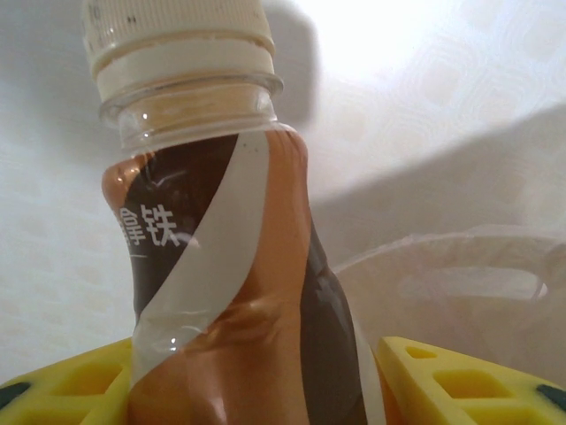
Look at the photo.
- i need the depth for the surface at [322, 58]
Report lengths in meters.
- About 0.222 meters.
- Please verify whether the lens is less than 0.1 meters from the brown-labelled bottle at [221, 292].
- yep
